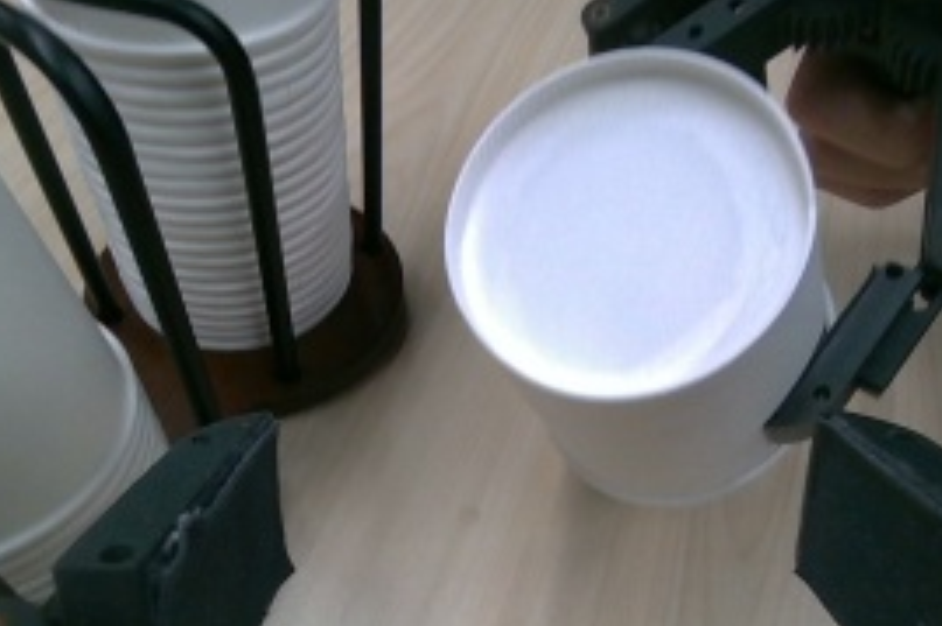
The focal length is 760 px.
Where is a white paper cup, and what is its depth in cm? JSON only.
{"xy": [635, 278], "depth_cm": 11.1}
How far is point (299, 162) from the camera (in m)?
0.202
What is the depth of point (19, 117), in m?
0.182
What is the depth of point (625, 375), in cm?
10.8
